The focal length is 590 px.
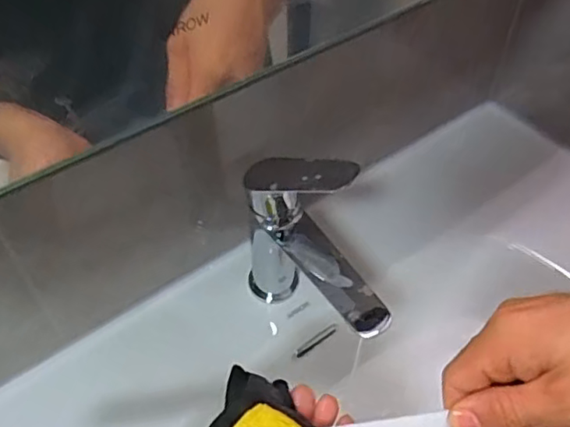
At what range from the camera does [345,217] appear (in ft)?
2.184

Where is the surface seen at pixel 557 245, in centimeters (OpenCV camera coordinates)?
(30.0, 3.5, 65.2)

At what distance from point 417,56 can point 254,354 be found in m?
0.399

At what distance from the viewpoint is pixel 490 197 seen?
698mm

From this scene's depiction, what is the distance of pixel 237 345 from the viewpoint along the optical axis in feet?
1.915

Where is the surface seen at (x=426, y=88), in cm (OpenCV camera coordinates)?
(17.7, -15.7, 73.9)

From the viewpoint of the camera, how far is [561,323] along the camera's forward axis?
0.916 feet

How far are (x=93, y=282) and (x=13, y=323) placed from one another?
0.073 meters

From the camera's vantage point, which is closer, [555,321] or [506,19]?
[555,321]

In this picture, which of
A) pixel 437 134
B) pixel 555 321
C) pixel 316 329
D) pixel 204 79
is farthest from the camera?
pixel 437 134

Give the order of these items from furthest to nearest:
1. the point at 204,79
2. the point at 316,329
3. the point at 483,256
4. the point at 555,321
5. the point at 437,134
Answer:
the point at 437,134, the point at 483,256, the point at 316,329, the point at 204,79, the point at 555,321

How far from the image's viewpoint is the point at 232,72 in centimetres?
45.6

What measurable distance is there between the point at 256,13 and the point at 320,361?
0.384m

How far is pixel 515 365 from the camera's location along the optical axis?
0.293 m

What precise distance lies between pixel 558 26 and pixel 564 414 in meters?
0.519

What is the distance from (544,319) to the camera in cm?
28.5

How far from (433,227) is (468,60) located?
0.214 metres

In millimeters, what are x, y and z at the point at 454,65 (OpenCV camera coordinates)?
(208, -181, 722)

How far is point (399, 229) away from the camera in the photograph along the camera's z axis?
2.195ft

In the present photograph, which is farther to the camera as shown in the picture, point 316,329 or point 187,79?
point 316,329

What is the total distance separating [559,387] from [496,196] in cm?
45.1

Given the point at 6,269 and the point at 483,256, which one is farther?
the point at 483,256

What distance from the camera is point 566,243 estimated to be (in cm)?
65.0
